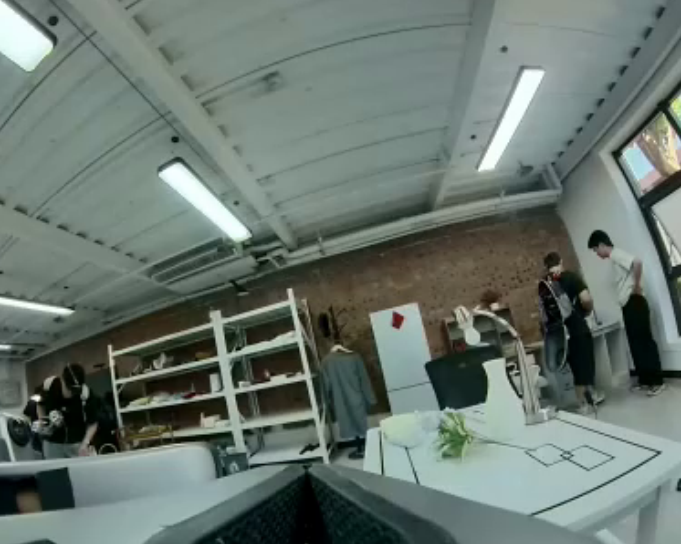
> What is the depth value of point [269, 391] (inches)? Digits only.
129.2
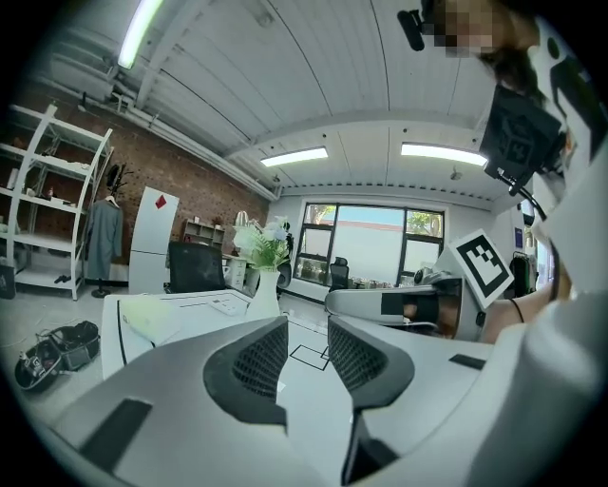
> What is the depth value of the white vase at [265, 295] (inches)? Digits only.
14.7
